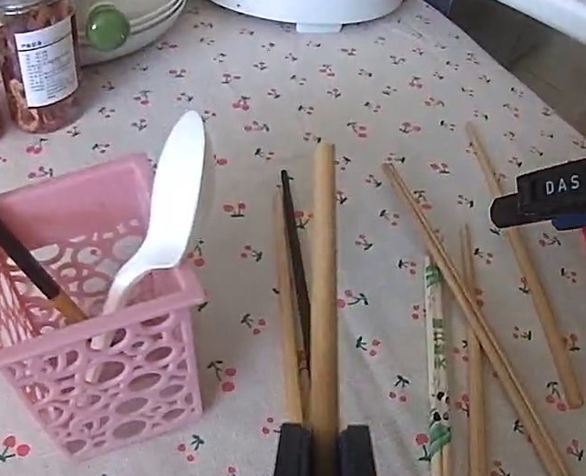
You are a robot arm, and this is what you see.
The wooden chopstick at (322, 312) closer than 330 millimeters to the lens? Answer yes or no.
Yes
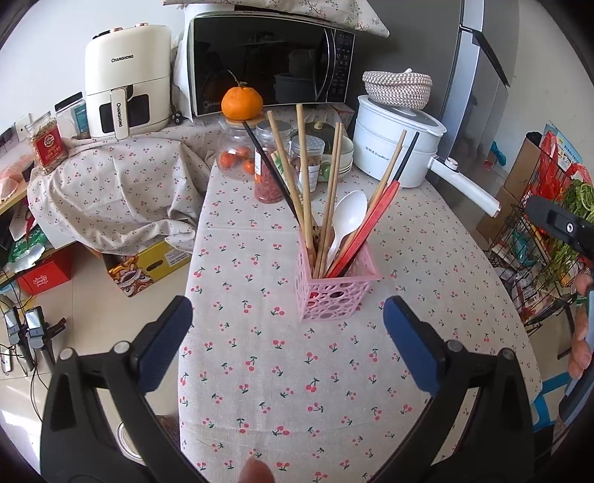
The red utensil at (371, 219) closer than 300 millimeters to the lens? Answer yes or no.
Yes
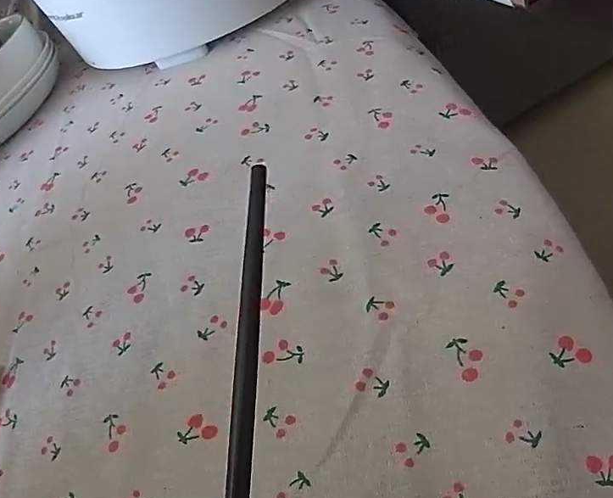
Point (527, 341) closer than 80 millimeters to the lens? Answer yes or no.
No
